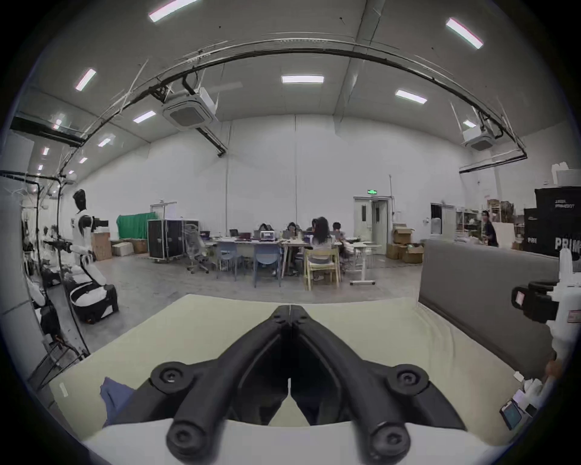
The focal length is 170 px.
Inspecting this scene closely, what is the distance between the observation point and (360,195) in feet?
18.772

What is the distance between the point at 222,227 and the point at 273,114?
4.735 meters

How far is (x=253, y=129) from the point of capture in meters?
5.741

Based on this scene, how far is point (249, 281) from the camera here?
10.732ft

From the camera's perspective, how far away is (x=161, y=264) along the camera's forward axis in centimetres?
407.0

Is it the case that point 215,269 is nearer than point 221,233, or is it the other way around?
point 215,269

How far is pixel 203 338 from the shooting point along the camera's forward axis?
2.461 ft

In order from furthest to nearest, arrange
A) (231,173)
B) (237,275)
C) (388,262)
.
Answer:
(231,173)
(388,262)
(237,275)

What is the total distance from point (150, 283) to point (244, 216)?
3864mm

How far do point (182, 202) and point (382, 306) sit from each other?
7.258m

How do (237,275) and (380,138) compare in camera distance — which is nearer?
(237,275)

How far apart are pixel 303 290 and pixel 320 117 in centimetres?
617.6

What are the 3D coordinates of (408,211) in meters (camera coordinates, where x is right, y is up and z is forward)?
(4.585, 0.861, 5.693)

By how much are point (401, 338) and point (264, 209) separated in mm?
5552

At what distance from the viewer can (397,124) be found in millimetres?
5455

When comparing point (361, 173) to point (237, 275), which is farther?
point (361, 173)

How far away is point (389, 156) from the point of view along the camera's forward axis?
5.594m

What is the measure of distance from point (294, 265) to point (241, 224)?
8.545 ft

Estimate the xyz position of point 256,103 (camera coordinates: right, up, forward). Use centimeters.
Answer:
(-121.5, 457.1, 488.9)

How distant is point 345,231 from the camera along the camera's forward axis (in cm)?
579.1

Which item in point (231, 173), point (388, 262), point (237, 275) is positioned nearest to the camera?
point (237, 275)

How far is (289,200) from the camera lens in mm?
5808

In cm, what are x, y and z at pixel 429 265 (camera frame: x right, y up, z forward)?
(106.3, -24.2, 102.8)
